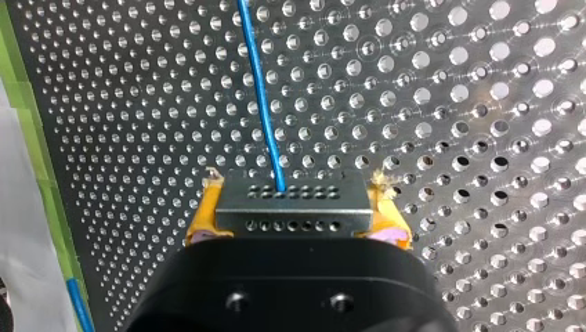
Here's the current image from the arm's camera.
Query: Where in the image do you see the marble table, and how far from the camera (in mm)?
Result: no marble table in view
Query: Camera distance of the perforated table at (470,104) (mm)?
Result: 229
